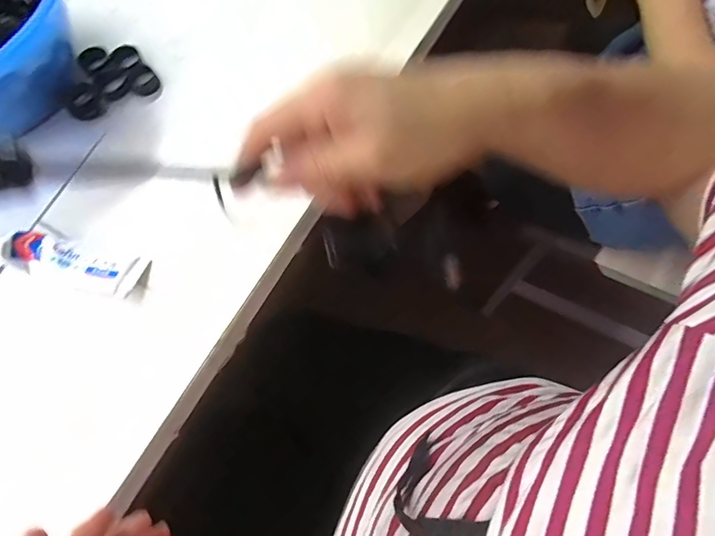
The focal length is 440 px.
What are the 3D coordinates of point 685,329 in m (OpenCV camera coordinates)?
(0.170, 0.032, 0.234)

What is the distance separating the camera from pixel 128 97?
1.311 ft

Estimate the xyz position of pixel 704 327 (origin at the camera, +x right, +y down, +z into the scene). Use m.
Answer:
(0.176, 0.030, 0.229)

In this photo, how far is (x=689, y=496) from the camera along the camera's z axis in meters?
0.200

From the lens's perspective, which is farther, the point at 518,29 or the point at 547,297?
the point at 547,297

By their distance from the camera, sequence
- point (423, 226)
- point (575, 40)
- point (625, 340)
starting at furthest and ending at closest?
point (423, 226), point (625, 340), point (575, 40)

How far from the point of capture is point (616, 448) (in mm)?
231

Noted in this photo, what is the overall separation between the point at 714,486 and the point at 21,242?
446 millimetres

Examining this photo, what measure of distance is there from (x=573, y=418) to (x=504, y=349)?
0.860 m

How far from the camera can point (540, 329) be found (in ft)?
3.354

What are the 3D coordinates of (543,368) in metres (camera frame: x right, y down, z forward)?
(0.437, 0.238, 1.045)

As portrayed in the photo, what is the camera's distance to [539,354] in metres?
1.040

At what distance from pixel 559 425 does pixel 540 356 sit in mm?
841

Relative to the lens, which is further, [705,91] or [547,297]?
[547,297]

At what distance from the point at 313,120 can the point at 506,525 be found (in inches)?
9.35

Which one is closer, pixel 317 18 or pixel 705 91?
pixel 705 91

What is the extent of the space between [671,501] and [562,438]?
0.057 metres

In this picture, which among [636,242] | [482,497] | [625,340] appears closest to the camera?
[482,497]

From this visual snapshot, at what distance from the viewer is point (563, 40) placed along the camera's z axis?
29.49 inches

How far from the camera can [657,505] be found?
207 millimetres

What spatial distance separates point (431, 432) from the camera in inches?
15.13

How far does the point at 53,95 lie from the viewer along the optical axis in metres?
0.365

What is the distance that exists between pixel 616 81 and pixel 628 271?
0.490 metres
